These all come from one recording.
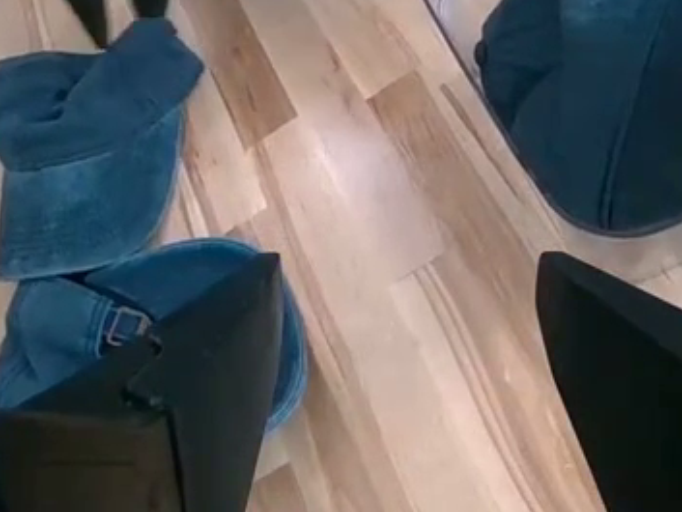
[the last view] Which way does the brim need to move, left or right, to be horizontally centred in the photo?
Right.
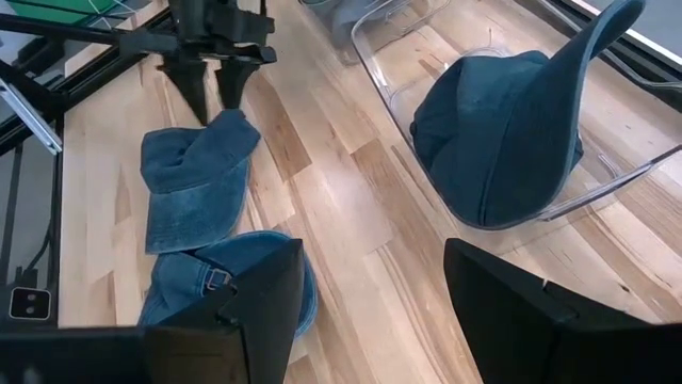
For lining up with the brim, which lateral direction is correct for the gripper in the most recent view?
Left.
